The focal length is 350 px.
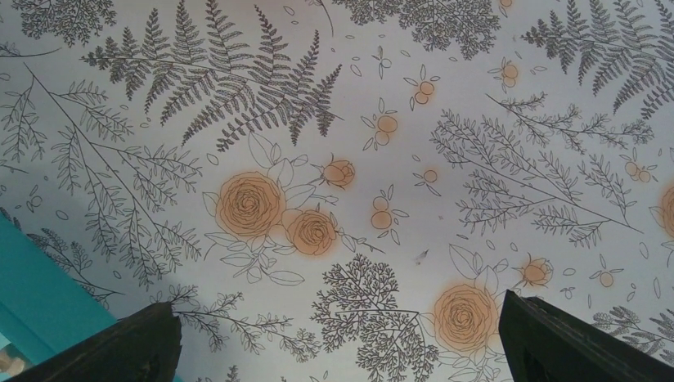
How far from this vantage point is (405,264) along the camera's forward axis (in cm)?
21.3

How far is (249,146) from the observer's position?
0.216 metres

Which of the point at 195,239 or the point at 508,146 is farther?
the point at 508,146

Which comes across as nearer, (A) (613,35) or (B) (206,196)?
(B) (206,196)

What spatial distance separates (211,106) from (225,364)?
0.499 ft

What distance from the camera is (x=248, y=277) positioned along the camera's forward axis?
20.4 centimetres

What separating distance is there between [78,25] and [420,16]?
0.719 feet

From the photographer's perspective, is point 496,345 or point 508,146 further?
point 508,146

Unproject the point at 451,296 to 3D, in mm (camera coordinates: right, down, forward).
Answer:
(70, 64, 212)

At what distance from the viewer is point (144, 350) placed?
0.264 ft

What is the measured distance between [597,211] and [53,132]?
0.343 meters

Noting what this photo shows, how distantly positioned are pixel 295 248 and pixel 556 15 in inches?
9.60

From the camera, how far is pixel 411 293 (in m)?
0.210

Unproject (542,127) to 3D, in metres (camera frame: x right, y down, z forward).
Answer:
(0.138, -0.043, 0.234)

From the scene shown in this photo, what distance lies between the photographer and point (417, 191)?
220mm

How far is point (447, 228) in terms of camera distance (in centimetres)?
21.8

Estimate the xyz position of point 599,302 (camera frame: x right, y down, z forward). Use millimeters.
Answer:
(167, 71, 219)

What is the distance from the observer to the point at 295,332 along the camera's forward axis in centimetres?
20.2

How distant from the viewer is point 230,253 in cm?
20.5

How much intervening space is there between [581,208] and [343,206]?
0.516 feet

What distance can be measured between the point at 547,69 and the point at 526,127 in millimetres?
47
